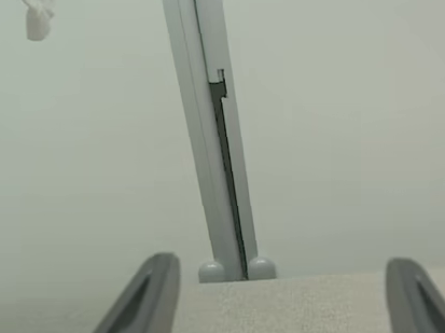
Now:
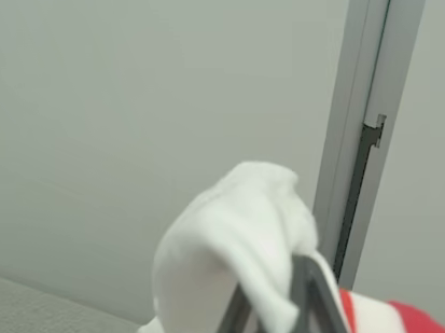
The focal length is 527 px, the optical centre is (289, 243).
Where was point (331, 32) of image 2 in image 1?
[155, 19]
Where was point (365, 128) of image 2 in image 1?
[211, 85]
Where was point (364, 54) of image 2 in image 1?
[188, 28]
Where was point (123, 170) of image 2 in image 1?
[21, 201]
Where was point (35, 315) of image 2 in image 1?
out of view
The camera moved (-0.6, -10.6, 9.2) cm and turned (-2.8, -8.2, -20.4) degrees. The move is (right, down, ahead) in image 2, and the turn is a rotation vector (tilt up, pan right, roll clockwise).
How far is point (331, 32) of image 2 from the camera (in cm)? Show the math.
Same point in image 1: (155, 19)
Lens distortion: small
Without the rotation = (155, 19) rotated by (2.8, 8.2, 20.4) degrees = (320, -28)
Disparity in y = -28 − 32 = -60 px
Pixels from centre = -28 − 243 = -271 px
Depth = (focal length × move down − pixels from centre × move ahead) / disparity = (527 × (-10.6) − (-271) × 9.2) / (-60) = (-5586.2 − (-2493.2)) / (-60) = -3093 / (-60) = 51.5 cm
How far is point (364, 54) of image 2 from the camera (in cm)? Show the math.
Same point in image 1: (188, 28)
Lens distortion: small
Without the rotation = (188, 28) rotated by (2.8, 8.2, 20.4) degrees = (348, -10)
Disparity in y = -10 − 54 = -64 px
Pixels from centre = -10 − 243 = -253 px
Depth = (focal length × move down − pixels from centre × move ahead) / disparity = (527 × (-10.6) − (-253) × 9.2) / (-64) = (-5586.2 − (-2327.6)) / (-64) = -3258.6 / (-64) = 50.9 cm
